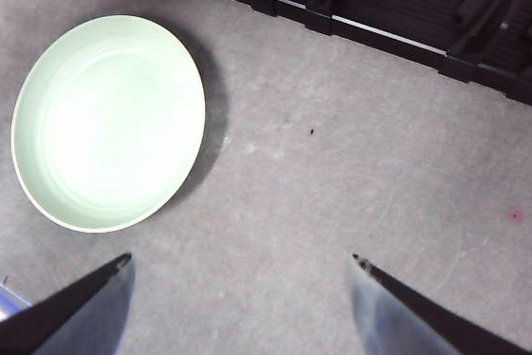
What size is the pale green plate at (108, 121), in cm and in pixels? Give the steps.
Real size ≈ 20.0 cm
Opposite edges: (58, 222), (157, 24)
Apparent size = √((157 - 58)² + (222 - 24)²) = 221 px
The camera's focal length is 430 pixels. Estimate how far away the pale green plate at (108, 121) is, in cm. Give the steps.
Distance from the camera = focal length · real size / apparent size = 430 · 20.0 / 221 = 38.9 cm
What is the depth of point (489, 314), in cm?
30.3
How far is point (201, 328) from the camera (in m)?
0.362
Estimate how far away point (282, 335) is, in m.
0.342
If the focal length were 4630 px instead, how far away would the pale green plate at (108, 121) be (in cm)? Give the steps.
Distance from the camera = focal length · real size / apparent size = 4630 · 20.0 / 221 = 419.0 cm
